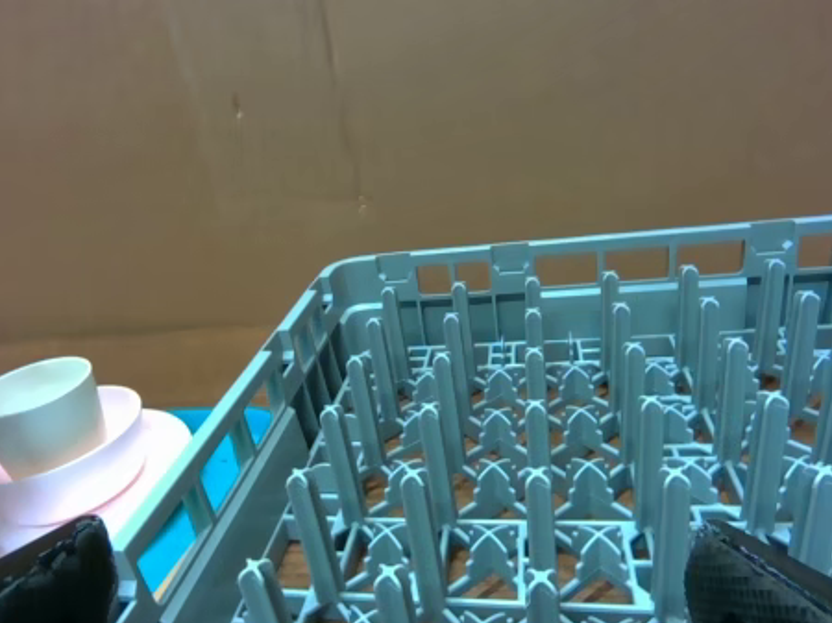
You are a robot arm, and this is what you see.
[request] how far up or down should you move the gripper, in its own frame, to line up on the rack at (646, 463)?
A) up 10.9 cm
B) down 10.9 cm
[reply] B)
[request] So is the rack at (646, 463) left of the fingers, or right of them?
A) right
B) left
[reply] A)
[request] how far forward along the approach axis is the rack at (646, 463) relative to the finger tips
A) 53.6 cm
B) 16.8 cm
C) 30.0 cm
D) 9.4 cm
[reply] B)
